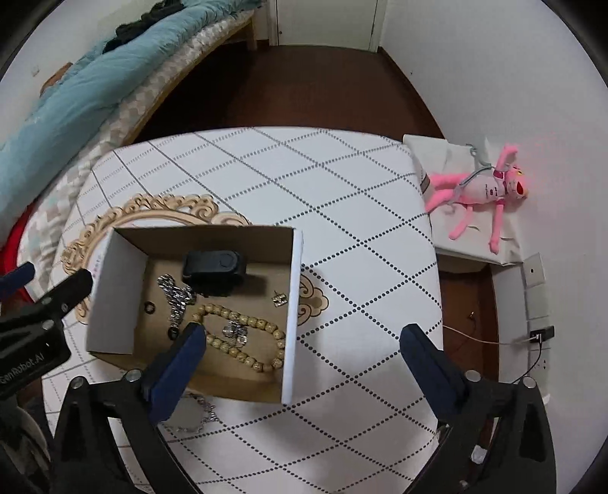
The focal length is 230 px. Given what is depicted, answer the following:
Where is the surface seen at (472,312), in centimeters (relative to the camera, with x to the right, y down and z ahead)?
(58.2, 18.5, 63.0)

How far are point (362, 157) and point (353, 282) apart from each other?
0.169 meters

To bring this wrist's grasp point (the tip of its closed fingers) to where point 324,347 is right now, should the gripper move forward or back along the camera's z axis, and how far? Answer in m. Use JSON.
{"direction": "forward", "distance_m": 0.072}

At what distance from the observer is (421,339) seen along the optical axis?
3.30 inches

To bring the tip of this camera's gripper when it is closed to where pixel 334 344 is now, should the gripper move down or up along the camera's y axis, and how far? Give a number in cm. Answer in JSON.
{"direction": "down", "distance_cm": 4.2}

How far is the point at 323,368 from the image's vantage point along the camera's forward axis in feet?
0.638

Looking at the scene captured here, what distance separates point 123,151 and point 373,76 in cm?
157.1

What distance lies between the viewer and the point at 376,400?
182mm

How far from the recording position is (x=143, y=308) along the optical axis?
0.679 ft

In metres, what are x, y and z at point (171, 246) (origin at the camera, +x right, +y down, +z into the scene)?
(-0.124, -0.011, 0.198)

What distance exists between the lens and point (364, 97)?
41.31 inches

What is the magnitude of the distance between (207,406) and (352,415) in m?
0.136

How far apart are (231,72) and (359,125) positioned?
1.023 metres

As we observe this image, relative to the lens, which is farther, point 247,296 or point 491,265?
point 491,265

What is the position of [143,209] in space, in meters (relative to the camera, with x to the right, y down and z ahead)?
(-0.209, -0.064, 0.254)

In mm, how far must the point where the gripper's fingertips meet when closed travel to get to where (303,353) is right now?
86

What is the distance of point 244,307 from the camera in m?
0.212

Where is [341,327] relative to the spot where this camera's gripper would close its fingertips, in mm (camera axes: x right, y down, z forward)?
(35, 28, 79)

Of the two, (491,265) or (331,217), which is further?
(491,265)

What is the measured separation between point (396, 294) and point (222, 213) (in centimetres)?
20.4

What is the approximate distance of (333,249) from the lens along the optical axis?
9.28 inches

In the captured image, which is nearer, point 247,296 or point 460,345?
point 247,296

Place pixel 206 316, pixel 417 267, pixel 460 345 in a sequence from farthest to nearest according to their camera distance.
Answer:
1. pixel 460 345
2. pixel 417 267
3. pixel 206 316

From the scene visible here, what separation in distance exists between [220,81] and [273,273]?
153.6cm

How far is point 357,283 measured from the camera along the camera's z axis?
0.733ft

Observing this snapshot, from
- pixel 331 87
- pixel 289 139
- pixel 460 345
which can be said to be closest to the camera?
pixel 289 139

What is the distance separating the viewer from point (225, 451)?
0.160 metres
